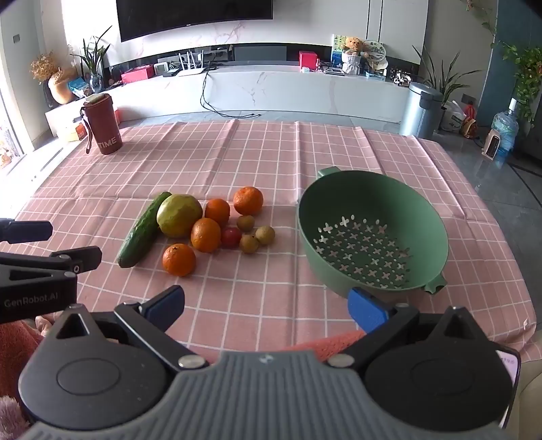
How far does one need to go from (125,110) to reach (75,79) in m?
0.763

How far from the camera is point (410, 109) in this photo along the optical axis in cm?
130.0

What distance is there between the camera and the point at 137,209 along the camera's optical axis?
0.406 m

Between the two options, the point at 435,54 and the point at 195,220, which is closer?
the point at 195,220

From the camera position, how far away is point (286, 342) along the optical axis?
10.22 inches

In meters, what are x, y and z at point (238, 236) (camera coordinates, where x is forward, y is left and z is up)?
(0.343, 0.039, -0.011)

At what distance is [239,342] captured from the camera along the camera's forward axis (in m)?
0.260

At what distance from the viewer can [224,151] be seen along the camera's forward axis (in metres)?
0.527

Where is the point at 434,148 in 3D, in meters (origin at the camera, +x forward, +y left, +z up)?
(0.576, -0.471, 0.226)

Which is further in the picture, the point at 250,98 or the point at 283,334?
the point at 250,98

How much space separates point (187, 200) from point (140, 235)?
8.4 cm

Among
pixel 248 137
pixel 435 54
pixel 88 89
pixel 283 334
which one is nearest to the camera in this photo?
pixel 283 334

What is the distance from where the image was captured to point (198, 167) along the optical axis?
1.599 feet

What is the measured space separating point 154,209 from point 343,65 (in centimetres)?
177.6

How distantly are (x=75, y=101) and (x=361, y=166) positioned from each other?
2397 mm

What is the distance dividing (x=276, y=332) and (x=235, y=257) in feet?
0.388

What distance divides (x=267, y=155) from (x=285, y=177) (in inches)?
3.48

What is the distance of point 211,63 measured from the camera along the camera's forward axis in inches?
62.80

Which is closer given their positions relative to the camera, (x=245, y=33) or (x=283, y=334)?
(x=283, y=334)

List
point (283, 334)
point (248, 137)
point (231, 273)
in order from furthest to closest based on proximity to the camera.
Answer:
point (248, 137) → point (231, 273) → point (283, 334)

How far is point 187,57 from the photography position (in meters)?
1.550

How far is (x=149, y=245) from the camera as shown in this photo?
0.339 meters

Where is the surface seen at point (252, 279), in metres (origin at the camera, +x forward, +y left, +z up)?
(0.316, 0.018, -0.064)
